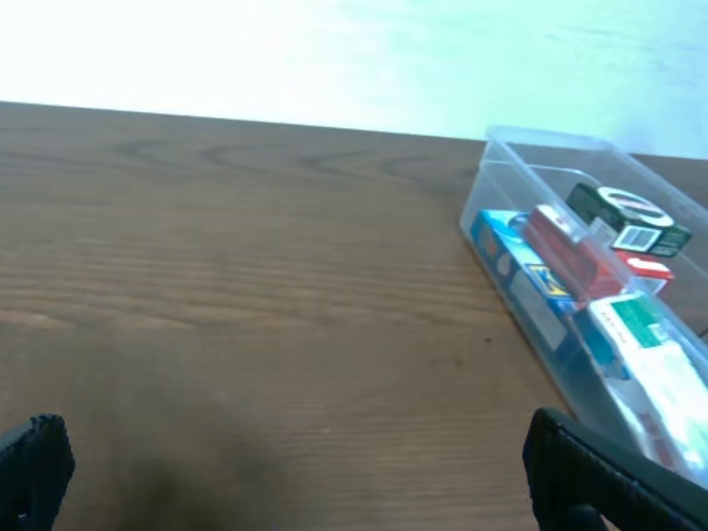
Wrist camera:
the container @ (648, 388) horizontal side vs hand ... right
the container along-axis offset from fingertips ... 141 mm
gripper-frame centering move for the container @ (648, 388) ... 206 mm to the right, 109 mm down
